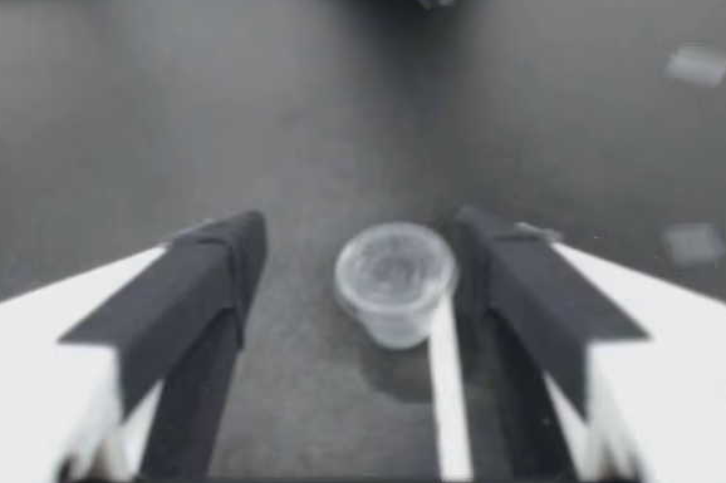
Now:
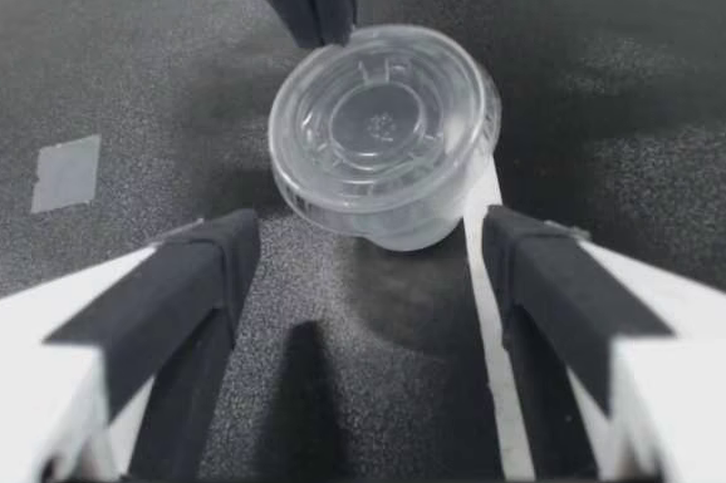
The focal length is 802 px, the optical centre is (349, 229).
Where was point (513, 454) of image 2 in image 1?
[439, 452]
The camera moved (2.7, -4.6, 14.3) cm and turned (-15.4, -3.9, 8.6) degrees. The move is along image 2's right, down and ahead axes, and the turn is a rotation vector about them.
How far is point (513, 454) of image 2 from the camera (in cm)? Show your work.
Same point in image 1: (439, 452)
Lens distortion: small
Corrected for the turn = (439, 452) rotated by (15.4, 3.9, -8.6) degrees = (507, 213)
Disparity in y = 213 − 454 = -241 px
Pixels from centre = 213 − 229 = -16 px
Depth = (focal length × move down − pixels from centre × move ahead) ÷ disparity = (802 × (-4.6) − (-16) × 14.3) ÷ (-241) = (-3689.2 − (-228.8)) ÷ (-241) = -3460.4 ÷ (-241) = 14.4 cm
